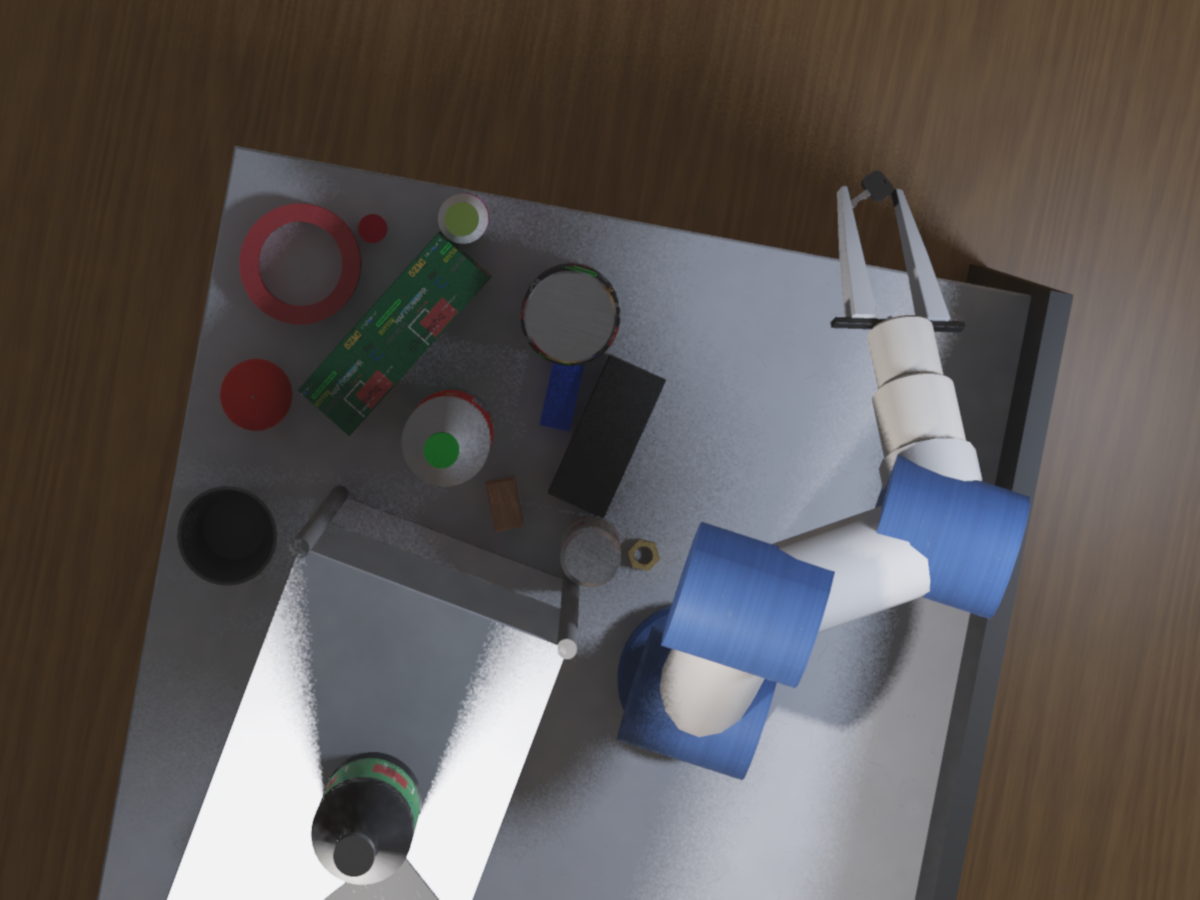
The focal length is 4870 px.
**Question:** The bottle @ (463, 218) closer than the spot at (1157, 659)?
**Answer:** yep

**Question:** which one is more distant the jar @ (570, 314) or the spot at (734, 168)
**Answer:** spot at (734, 168)

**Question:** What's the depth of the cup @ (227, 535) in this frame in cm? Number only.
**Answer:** 438

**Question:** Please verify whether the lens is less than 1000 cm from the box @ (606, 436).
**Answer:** yep

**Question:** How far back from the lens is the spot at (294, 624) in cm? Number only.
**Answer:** 380

